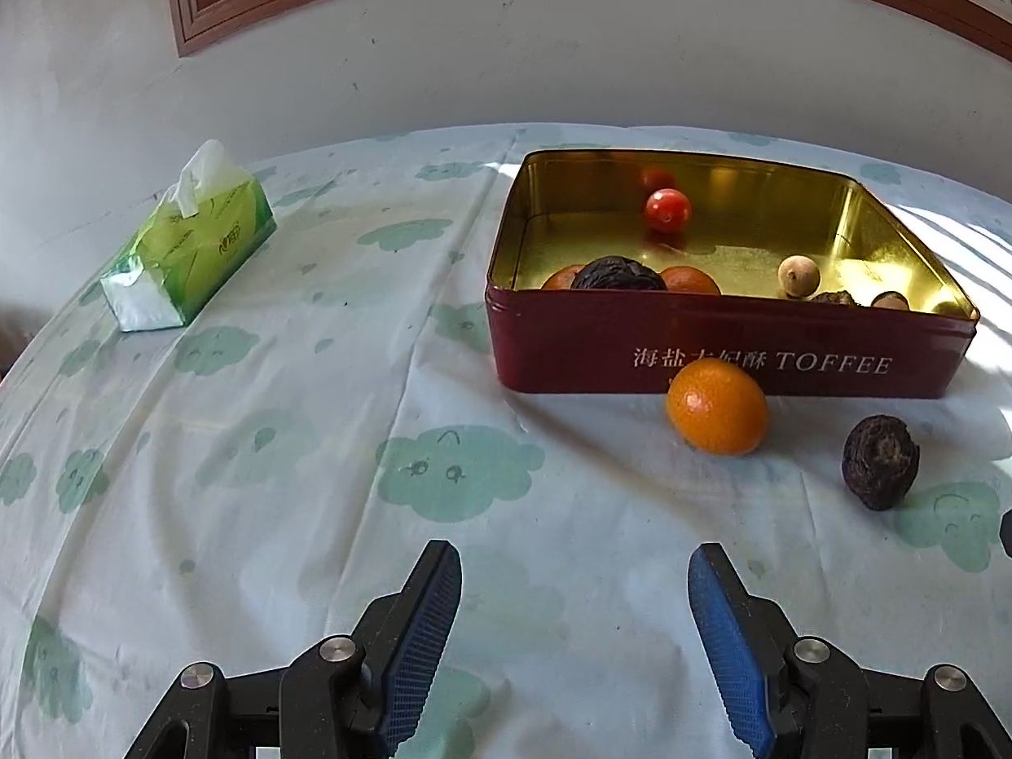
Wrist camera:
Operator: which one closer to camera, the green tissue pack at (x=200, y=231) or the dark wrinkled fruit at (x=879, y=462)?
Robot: dark wrinkled fruit
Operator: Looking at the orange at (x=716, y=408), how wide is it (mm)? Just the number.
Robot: 40
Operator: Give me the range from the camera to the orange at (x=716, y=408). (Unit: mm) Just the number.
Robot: 173
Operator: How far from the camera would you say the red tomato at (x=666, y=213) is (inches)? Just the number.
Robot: 11.6
